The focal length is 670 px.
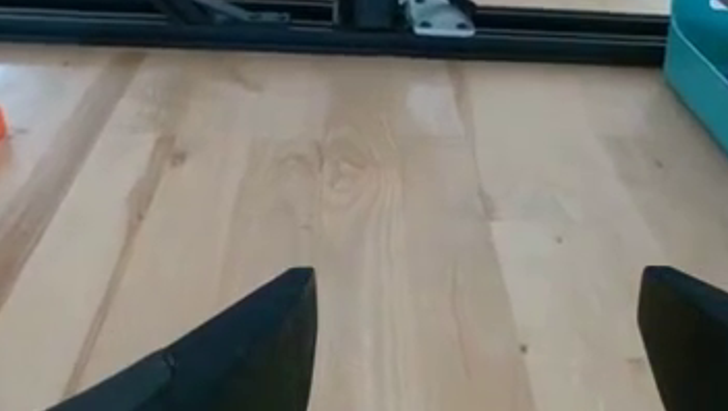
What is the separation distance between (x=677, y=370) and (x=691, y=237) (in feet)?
1.005

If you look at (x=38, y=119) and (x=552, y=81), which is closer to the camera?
(x=38, y=119)

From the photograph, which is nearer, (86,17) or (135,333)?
(135,333)

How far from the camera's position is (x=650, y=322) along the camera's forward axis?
0.100m

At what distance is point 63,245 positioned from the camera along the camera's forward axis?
13.47 inches

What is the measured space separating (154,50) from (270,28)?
8.9cm

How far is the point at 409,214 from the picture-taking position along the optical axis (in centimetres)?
37.0

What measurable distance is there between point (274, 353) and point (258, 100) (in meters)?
0.395

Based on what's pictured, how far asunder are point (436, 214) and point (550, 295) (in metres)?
0.079

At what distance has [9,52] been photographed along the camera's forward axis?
1.654 ft

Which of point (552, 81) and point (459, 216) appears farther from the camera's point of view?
point (552, 81)

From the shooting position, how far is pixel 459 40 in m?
0.518

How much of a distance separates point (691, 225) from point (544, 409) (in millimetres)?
166

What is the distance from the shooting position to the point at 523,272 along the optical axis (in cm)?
33.7

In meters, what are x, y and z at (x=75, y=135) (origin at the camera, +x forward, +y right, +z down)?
(0.422, -0.175, -0.043)

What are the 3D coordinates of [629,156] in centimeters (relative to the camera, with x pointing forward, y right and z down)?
(42.6, 17.4, -3.2)

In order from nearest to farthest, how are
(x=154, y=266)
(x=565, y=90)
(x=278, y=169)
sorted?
(x=154, y=266) < (x=278, y=169) < (x=565, y=90)

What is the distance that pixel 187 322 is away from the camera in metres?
0.306

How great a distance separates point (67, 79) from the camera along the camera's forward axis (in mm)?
475

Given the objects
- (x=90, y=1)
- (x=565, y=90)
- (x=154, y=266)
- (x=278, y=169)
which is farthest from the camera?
(x=90, y=1)

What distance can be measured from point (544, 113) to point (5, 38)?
0.403 meters

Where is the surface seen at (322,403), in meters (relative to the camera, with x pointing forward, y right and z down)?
(0.274, -0.016, 0.079)

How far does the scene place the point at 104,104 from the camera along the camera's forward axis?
45.2cm
